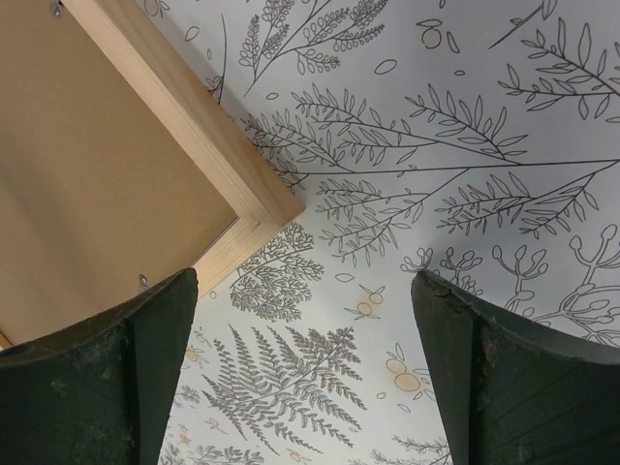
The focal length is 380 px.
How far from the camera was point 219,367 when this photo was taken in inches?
10.08

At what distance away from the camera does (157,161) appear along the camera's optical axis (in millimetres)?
189

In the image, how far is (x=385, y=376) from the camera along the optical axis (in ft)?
0.616

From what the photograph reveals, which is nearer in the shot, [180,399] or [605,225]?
[605,225]

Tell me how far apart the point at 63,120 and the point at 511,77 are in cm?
22.3

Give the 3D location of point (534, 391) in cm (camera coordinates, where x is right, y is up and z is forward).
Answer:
(4.2, -3.0, 7.0)

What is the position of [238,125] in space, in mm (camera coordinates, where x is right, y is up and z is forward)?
(-30, 47, 166)

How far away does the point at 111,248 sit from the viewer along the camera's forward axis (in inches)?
9.48

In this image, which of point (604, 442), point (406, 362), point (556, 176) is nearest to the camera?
point (604, 442)

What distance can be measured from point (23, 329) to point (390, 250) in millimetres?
415

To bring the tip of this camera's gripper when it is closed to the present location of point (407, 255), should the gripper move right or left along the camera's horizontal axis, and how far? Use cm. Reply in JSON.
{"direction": "right", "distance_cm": 4.2}

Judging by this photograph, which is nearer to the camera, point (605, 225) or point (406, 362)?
point (605, 225)

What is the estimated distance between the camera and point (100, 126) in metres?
0.199

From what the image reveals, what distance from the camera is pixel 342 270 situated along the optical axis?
0.172 metres

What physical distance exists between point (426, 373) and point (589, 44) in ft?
0.455

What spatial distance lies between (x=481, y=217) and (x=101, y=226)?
21.7 centimetres

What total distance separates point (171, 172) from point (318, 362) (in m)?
0.125

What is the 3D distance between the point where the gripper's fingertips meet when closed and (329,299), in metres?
0.039

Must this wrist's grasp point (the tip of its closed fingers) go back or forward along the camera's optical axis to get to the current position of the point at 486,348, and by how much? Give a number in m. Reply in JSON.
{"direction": "back", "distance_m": 0.061}

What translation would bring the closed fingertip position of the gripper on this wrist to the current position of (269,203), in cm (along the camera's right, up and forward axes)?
(-1.4, 3.0, 0.5)

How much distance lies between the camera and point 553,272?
0.426 feet

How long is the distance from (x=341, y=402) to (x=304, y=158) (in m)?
0.138

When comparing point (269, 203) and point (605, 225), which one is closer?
point (605, 225)

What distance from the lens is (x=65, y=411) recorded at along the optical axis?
0.069 metres

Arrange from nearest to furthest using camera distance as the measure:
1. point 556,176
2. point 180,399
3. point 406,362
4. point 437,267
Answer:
point 556,176 → point 437,267 → point 406,362 → point 180,399

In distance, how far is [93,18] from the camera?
152 mm

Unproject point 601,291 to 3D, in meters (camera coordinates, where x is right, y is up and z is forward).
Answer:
(0.098, -0.019, 0.125)
